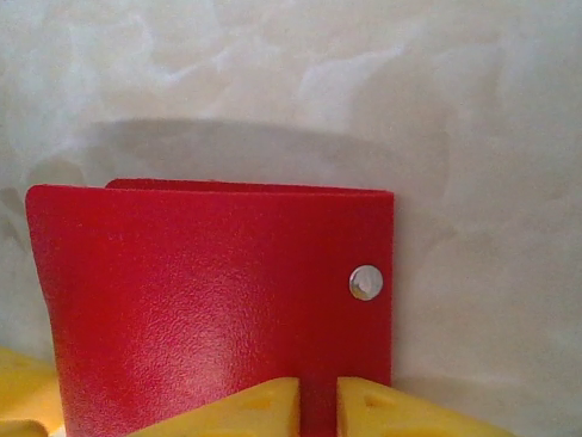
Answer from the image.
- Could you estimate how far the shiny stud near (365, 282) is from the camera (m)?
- Looking through the camera, the shiny stud near (365, 282) is about 0.087 meters away.
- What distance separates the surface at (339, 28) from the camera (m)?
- Along the camera's viewing axis, the surface at (339, 28) is 0.089 meters out.
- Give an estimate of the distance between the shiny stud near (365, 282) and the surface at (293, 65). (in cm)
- From the shiny stud near (365, 282) to the surface at (293, 65) it is 4.6 centimeters.
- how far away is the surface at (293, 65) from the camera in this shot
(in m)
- The surface at (293, 65) has a depth from the camera of 0.095 meters.
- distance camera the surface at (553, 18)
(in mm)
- From where the picture was taken, the surface at (553, 18) is about 72 millimeters away.
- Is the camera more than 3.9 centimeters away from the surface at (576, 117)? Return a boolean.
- True
